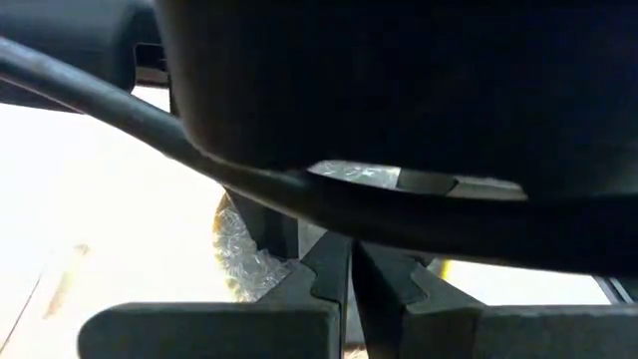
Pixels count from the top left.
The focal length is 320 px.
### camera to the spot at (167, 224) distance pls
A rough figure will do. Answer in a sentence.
It's about 0.23 meters away.

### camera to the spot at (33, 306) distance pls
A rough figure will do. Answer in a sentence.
It's about 0.18 meters away.

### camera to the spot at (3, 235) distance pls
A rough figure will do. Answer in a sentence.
It's about 0.20 meters away.

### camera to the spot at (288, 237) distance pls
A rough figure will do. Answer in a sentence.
It's about 0.11 meters away.

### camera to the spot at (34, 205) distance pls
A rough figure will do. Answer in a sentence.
It's about 0.22 meters away.

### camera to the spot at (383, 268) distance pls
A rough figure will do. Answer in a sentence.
It's about 0.07 meters away.

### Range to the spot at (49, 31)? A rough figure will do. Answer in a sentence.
The camera is 0.07 meters from the spot at (49, 31).

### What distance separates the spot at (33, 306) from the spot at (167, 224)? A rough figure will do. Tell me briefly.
Looks like 0.08 meters.

